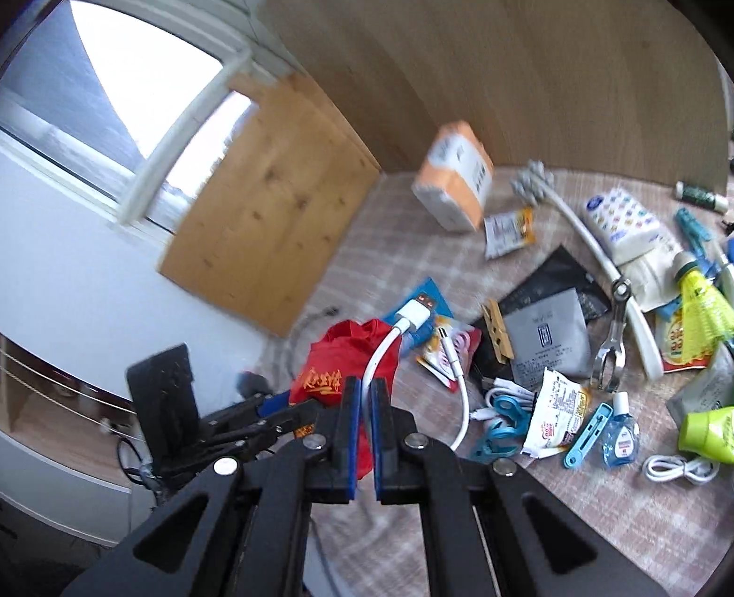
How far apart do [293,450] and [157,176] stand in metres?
0.57

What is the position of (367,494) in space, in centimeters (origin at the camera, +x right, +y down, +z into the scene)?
(0.1, 20.8, 25.8)

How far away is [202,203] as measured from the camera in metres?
0.40

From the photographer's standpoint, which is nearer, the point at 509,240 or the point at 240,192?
the point at 509,240

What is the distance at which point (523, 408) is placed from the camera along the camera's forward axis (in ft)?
0.60

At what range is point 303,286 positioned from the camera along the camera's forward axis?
0.51 meters

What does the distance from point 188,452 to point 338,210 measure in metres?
0.44

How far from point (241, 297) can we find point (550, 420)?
0.47m

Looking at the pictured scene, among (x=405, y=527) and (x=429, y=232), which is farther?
(x=429, y=232)

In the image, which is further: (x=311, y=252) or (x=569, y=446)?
(x=311, y=252)

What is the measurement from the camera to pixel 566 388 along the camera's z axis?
0.17 meters

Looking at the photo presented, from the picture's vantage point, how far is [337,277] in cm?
47.3

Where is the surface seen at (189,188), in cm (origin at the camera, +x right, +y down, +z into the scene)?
(-34.2, -21.7, 45.5)

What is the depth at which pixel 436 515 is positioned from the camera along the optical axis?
0.166 ft

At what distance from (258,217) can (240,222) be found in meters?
0.03

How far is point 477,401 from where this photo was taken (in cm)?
23.3

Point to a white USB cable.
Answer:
(413, 320)

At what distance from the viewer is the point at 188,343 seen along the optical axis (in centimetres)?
46.1
